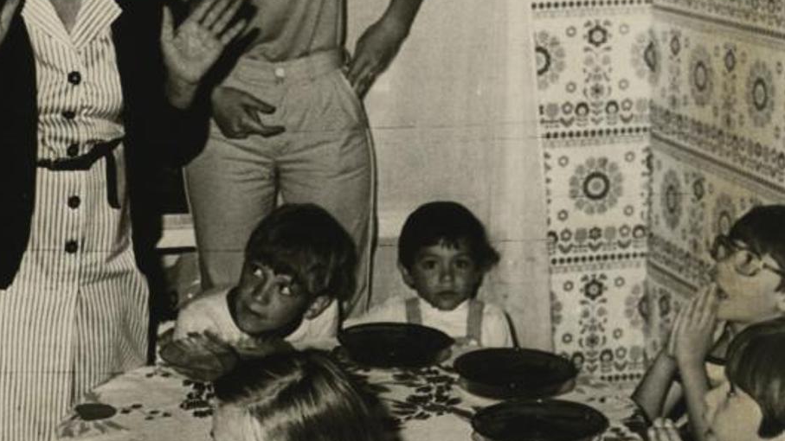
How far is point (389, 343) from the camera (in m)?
3.199
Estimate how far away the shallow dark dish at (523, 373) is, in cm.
305.9
